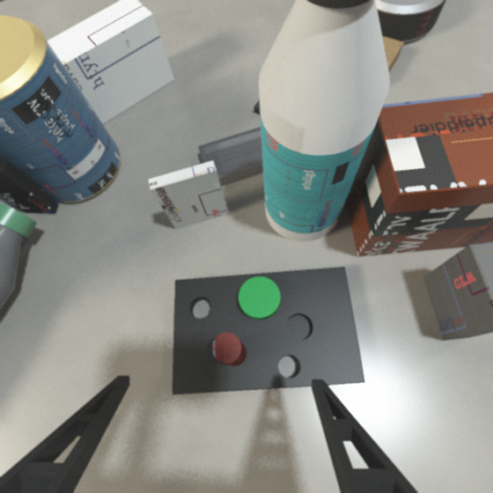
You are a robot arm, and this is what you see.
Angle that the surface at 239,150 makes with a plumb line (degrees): 90
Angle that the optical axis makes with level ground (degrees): 67
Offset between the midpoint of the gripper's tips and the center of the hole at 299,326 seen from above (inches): 2
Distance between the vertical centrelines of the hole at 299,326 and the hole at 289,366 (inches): 1
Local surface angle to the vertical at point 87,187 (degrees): 0
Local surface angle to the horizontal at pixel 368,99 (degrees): 65
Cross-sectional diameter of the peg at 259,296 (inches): 1
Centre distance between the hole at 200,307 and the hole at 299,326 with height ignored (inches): 3
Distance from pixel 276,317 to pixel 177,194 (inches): 4
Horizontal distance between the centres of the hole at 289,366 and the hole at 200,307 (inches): 3
